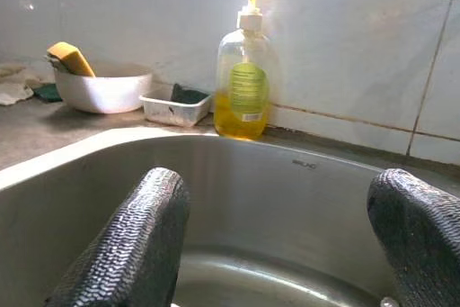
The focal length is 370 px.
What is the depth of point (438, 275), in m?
0.070
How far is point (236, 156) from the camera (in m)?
0.470
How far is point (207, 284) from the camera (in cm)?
48.3
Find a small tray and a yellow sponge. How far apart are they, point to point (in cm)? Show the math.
Small tray: at (164, 111), depth ≈ 47.2 cm
Yellow sponge: at (63, 51), depth ≈ 45.6 cm
Difference across the image ≈ 14.4 cm
Depth difference = 47.2 − 45.6 = 1.6 cm
Distance = √(difference across the image² + depth difference²) = √(14.4² + 1.6²) = 14.5 cm
